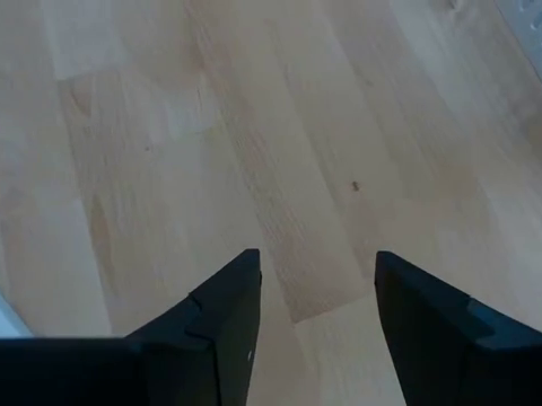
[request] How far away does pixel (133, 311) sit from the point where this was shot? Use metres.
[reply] About 0.188 m from the camera.
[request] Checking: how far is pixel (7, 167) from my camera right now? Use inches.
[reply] About 7.9 in from the camera.
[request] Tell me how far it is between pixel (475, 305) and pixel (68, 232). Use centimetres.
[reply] Looks like 19.4 cm.
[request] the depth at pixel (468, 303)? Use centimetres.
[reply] Pixel (468, 303) sits about 7.0 cm away.
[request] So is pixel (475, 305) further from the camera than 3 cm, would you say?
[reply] yes
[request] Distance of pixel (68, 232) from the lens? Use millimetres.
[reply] Around 196 mm.
